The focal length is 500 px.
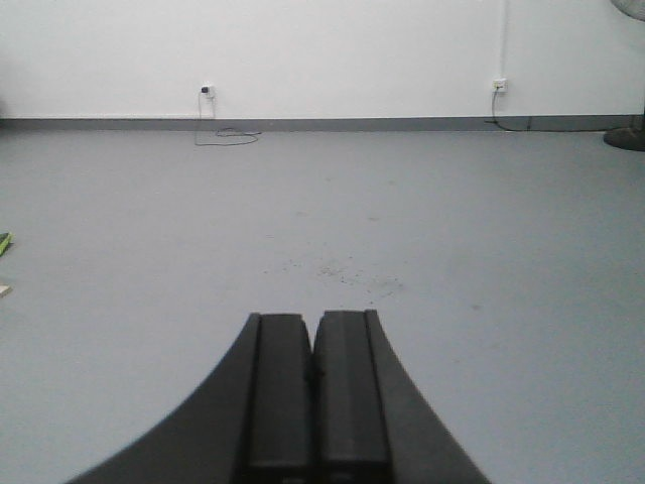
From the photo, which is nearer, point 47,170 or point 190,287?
point 190,287

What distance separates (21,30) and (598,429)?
4.432 m

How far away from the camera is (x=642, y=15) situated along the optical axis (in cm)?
270.1

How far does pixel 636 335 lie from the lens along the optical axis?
140.7 centimetres

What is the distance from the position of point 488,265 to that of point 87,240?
1.712 metres

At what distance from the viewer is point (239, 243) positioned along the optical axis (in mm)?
2108

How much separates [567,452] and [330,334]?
119.8 cm

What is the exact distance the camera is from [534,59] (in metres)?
3.014

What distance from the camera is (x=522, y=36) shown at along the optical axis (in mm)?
2981

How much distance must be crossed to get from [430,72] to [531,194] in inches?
48.75

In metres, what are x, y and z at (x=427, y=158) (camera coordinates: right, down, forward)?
(0.675, -0.352, 2.871)

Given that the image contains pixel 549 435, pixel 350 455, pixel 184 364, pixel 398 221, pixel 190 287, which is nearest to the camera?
pixel 350 455

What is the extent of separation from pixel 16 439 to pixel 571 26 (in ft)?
10.603

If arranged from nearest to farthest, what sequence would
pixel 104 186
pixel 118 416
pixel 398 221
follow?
pixel 118 416
pixel 398 221
pixel 104 186

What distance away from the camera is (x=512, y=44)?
3014 millimetres

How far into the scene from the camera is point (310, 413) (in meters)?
0.110

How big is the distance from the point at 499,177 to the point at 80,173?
2.470 m

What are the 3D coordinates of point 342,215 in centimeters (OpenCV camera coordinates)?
(14.4, -2.1, 227.8)

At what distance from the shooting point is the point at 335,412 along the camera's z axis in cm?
10.9

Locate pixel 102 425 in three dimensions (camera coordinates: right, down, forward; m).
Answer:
(-0.527, 0.520, 1.268)

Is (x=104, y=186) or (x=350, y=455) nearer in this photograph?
(x=350, y=455)

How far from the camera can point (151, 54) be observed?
3.673m

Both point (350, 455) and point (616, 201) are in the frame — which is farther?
point (616, 201)
